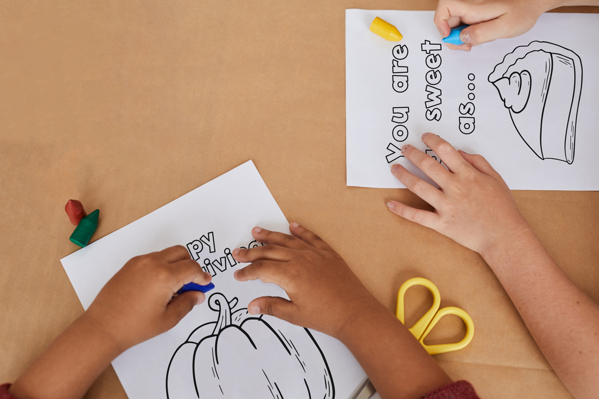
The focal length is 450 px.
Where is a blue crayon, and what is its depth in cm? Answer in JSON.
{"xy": [195, 288], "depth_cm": 45.9}
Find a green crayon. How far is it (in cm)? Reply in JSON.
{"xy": [85, 229], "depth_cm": 47.1}
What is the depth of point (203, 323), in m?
0.458
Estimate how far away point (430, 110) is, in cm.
52.4
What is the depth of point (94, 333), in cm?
42.3
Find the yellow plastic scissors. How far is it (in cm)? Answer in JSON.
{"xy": [434, 317], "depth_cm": 46.8}
